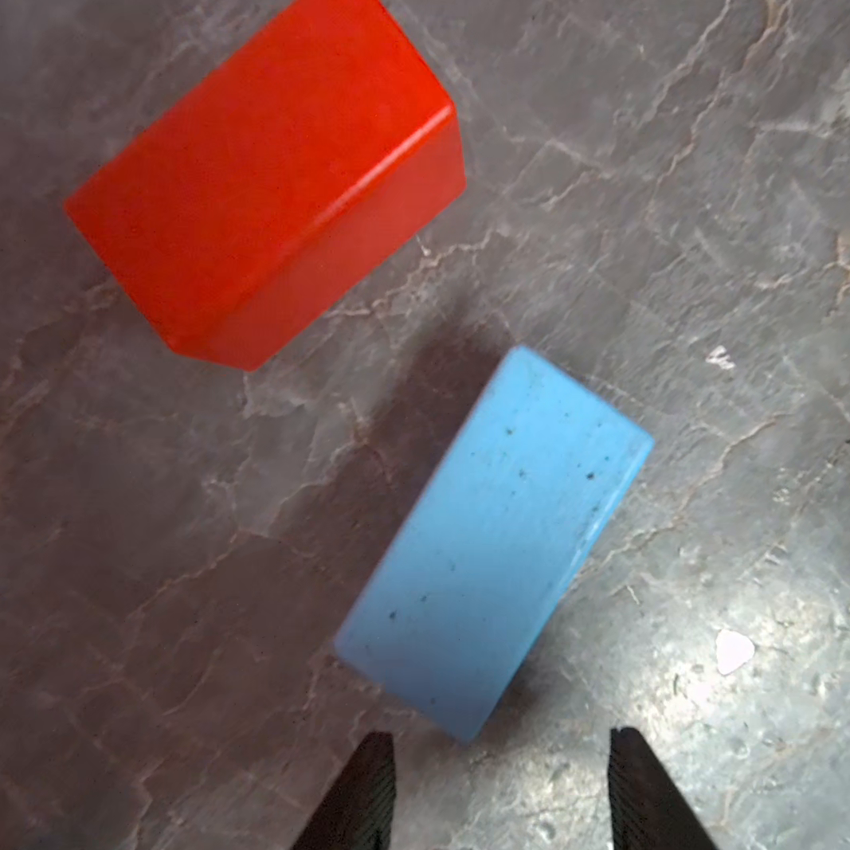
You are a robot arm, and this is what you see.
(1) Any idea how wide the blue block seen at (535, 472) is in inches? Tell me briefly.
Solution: 1.2 in wide.
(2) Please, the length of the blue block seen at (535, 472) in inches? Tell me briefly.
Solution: About 2.3 in, I think.
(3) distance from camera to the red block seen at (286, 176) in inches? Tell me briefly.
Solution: Close to 3.4 in.
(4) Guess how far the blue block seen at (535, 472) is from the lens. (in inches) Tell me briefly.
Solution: Somewhere near 3.6 in.
